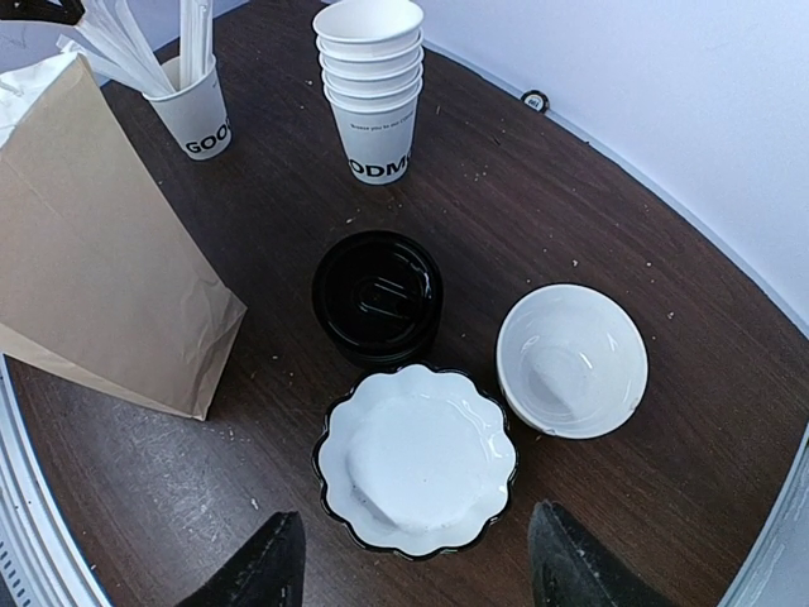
From this view, does the black lid appear wider than 5.4 cm?
=> yes
On screen, must the white paper cup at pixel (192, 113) move down or up to reach the black lid?
=> down
To reach the white paper cup, does the black lid need to go left or right, judging by the image?
=> left
